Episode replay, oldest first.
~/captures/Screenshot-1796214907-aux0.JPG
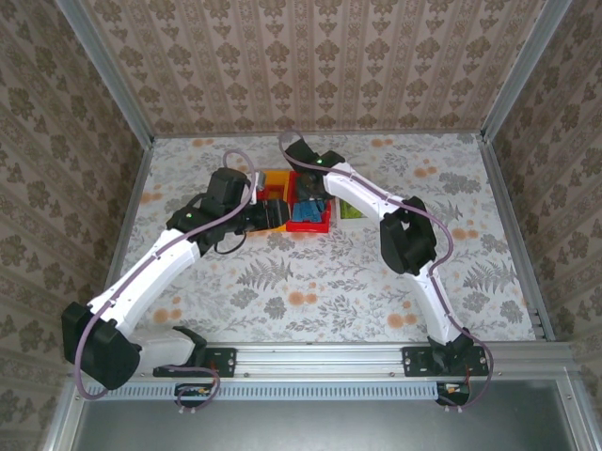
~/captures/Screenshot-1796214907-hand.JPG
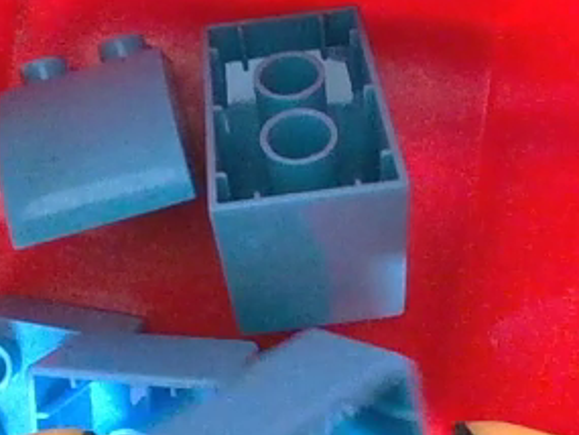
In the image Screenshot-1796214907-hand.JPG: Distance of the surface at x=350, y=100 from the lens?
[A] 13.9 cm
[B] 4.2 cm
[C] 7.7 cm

A

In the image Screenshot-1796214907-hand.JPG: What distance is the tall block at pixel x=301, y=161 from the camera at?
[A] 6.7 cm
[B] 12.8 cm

B

